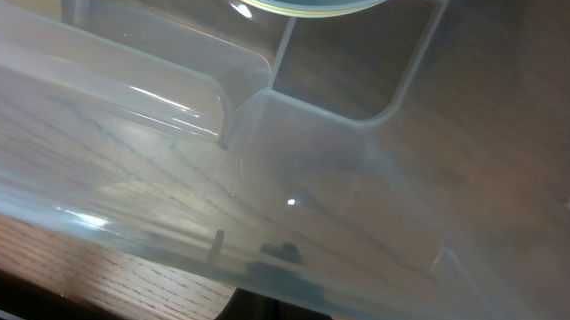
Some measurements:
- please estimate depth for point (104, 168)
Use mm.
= 192
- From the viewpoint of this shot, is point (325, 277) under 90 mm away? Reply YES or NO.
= NO
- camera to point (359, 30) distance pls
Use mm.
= 170
